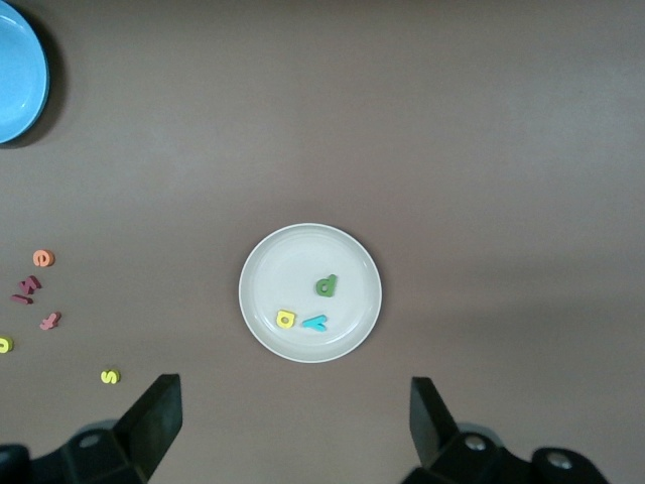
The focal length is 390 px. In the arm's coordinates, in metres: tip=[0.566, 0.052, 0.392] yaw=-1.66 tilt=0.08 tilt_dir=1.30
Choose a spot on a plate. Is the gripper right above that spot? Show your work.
Plate: at (309, 271)
Going straight down, the gripper lands at: (335, 257)
Gap right in the image ≈ -0.036 m
Gap up in the image ≈ -0.020 m
Image right, in the arm's axes = (cos(yaw), sin(yaw)) = (cos(-1.66), sin(-1.66)) = (-0.089, -0.996)
Image up, in the arm's axes = (-sin(yaw), cos(yaw)) = (0.996, -0.089)
Move = gap right * image right + gap up * image up = -0.036 * (-0.089, -0.996) + (-0.020) * (0.996, -0.089) = (-0.017, 0.038) m
Goal = tip + move = (0.566, 0.052) + (-0.017, 0.038) = (0.549, 0.090) m
Length of the move = sqrt((-0.017)^2 + 0.038^2) = 0.042 m
Lined up (within 0.02 m)? 0.042 >= 0.02, so no
